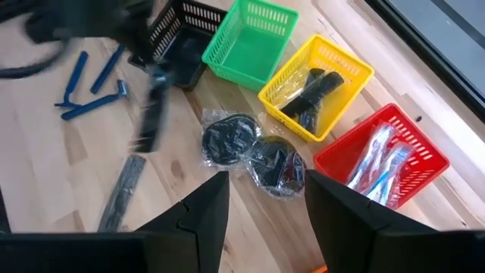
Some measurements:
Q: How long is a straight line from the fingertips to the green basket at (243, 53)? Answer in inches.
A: 15.2 inches
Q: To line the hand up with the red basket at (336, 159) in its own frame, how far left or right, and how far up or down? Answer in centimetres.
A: Right by 12.8 centimetres, down by 11.2 centimetres
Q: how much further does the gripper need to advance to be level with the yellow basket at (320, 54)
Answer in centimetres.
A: 33.9 centimetres
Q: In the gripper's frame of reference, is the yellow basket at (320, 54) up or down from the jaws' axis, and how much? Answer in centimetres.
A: Up by 4.1 centimetres
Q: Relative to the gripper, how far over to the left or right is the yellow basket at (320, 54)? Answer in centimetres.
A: Right by 11.3 centimetres
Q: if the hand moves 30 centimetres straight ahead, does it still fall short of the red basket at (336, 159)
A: Nope
